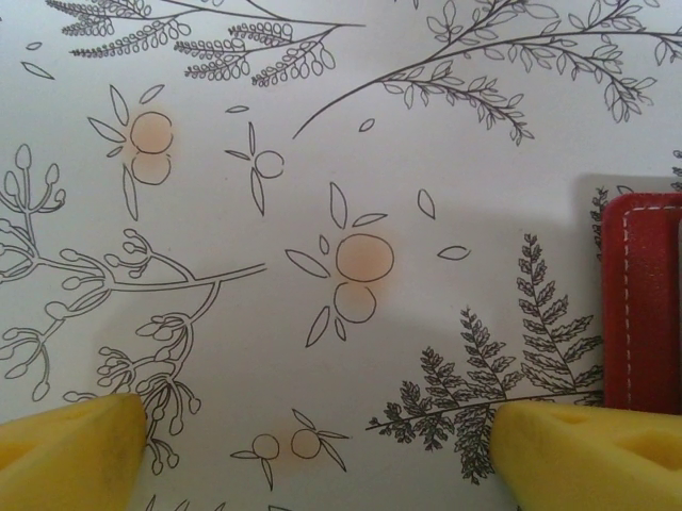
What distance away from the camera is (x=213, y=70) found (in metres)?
0.096

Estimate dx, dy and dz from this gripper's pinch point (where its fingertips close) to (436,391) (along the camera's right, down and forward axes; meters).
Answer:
(0.018, -0.005, -0.003)

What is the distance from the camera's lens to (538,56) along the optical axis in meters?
0.091

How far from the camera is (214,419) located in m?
0.094

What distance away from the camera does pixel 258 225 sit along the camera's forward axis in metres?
0.094

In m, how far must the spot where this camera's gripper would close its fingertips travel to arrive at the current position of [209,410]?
0.033

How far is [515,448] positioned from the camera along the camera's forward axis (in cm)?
8.1

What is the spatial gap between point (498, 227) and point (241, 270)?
0.190ft

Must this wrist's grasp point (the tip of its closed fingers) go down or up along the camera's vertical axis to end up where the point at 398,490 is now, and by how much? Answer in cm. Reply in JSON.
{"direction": "down", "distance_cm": 1.7}

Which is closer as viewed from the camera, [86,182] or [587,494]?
[587,494]

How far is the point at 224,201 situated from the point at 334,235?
2.7cm

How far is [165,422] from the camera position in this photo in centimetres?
9.5

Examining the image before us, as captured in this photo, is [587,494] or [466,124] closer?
[587,494]

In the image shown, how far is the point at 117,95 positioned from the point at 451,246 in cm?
8.6

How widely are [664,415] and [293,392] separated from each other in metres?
0.072

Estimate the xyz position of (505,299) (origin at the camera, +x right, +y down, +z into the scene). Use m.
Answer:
(0.035, 0.009, 0.090)

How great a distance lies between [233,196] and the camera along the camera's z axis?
95mm

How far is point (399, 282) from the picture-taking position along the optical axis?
0.092m

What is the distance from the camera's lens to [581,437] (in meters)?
0.068

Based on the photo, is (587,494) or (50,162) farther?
(50,162)

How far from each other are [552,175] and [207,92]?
80mm

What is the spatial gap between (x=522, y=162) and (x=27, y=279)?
118mm

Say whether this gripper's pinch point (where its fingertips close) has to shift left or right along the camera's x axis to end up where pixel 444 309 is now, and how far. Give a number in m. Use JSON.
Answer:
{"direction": "right", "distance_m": 0.020}

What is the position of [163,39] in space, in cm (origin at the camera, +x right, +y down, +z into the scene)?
(-4.3, -5.1, 9.8)

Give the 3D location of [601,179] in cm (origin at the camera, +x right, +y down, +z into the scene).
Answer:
(5.5, -1.7, 8.9)
